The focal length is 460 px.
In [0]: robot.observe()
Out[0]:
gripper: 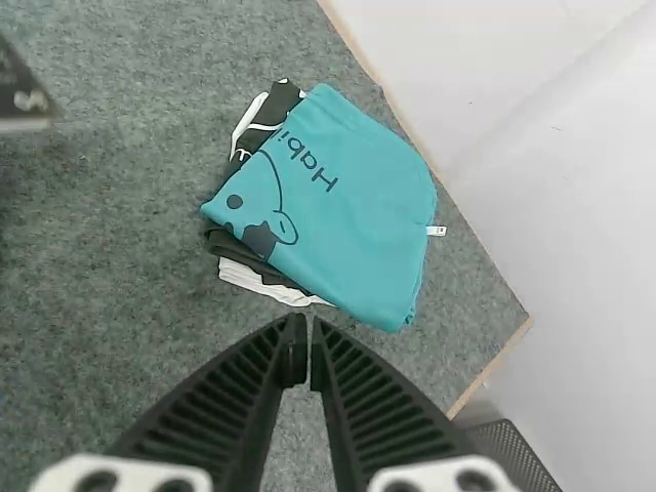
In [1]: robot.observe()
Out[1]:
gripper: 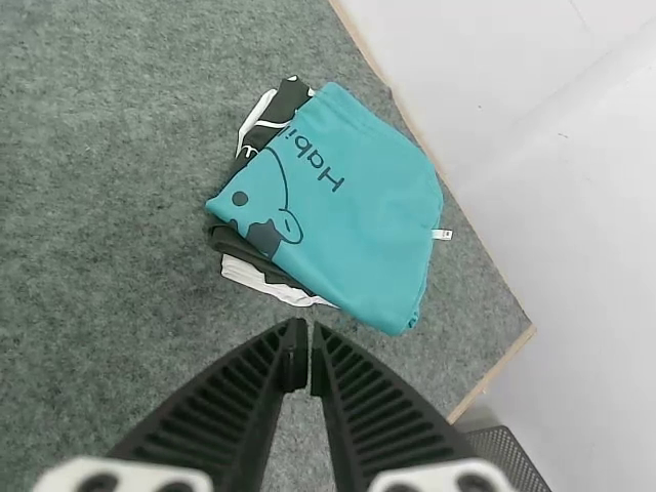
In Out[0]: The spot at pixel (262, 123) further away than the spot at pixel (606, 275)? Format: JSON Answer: {"answer": false}
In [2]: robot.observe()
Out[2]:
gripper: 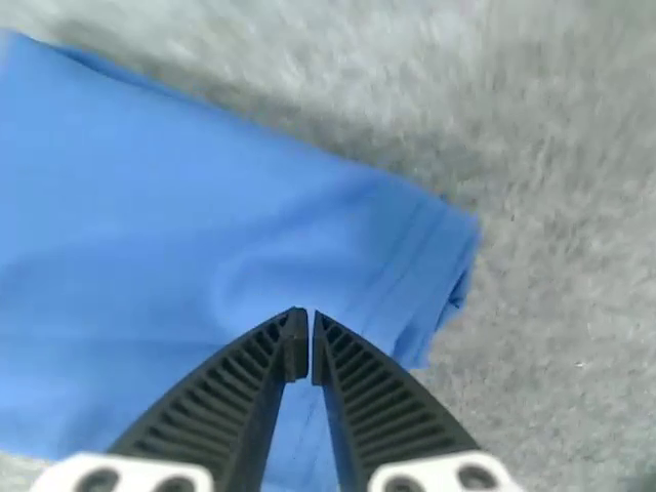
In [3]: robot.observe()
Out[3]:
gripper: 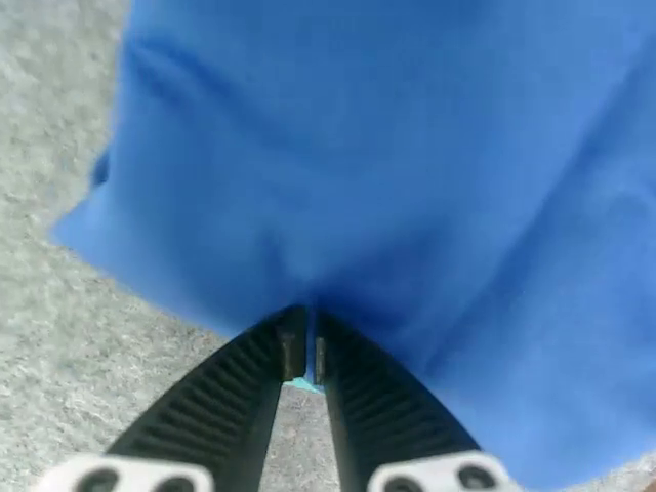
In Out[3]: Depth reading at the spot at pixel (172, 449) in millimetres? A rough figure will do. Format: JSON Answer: {"answer_mm": 82}
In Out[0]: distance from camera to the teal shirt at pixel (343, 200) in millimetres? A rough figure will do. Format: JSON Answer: {"answer_mm": 328}
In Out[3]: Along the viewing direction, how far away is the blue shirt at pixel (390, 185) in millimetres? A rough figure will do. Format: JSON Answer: {"answer_mm": 137}
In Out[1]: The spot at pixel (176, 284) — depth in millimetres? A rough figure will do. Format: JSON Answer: {"answer_mm": 288}
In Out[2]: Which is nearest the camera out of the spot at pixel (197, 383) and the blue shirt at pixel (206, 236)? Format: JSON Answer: {"answer": "spot at pixel (197, 383)"}
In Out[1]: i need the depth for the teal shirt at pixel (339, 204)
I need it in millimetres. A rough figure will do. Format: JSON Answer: {"answer_mm": 317}
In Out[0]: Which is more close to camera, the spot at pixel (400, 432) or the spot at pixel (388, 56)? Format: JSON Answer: {"answer": "spot at pixel (400, 432)"}
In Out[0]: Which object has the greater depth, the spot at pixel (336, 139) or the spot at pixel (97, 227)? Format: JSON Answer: {"answer": "spot at pixel (336, 139)"}
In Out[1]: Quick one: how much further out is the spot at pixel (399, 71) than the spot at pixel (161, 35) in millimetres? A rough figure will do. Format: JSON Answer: {"answer_mm": 153}
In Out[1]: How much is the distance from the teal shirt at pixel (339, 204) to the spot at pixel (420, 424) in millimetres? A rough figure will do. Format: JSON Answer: {"answer_mm": 237}
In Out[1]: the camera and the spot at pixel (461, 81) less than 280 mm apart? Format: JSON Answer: {"answer": false}
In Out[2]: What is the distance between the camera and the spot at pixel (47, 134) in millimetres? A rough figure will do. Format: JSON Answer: {"answer_mm": 160}
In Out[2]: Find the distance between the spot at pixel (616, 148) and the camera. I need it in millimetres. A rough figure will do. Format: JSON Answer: {"answer_mm": 176}
